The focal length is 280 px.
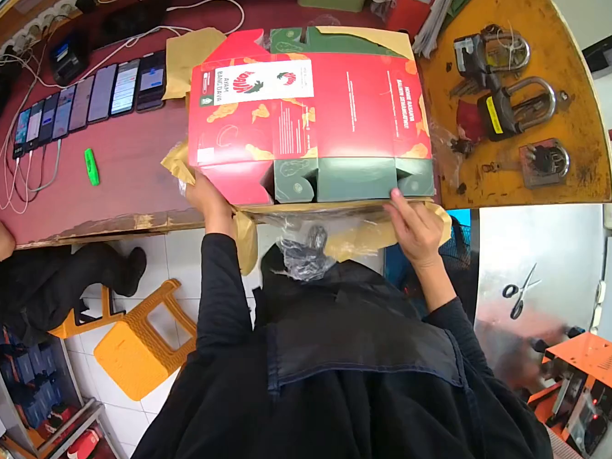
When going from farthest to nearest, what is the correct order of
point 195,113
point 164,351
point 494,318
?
point 164,351 → point 494,318 → point 195,113

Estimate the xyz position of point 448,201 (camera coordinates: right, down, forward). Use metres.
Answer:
(0.304, -0.063, 0.548)

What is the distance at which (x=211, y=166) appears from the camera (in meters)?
0.367

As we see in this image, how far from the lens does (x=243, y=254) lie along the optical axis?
503mm

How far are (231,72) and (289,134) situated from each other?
0.443 ft

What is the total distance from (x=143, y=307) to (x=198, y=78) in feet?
3.101

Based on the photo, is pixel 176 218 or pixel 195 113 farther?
pixel 176 218

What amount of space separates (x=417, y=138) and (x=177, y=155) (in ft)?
1.342

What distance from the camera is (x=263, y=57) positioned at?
1.189ft

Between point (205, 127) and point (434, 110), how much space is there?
490mm

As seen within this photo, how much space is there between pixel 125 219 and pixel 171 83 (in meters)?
0.331

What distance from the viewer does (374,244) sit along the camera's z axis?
1.521 feet

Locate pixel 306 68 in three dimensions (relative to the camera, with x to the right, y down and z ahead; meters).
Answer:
(0.003, -0.236, 0.365)

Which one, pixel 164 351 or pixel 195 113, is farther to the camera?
pixel 164 351

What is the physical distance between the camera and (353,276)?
612 millimetres

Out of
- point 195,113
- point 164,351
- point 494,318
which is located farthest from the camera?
point 164,351

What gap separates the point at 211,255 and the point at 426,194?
335 mm

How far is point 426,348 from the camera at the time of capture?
22.2 centimetres

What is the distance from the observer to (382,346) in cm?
22.1

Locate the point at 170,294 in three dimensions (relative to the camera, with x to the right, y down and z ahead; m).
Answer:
(-0.635, 0.297, 1.185)

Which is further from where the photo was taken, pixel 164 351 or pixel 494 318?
pixel 164 351

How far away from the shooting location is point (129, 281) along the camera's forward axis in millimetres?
1305

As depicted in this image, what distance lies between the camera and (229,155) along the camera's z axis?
0.366 metres
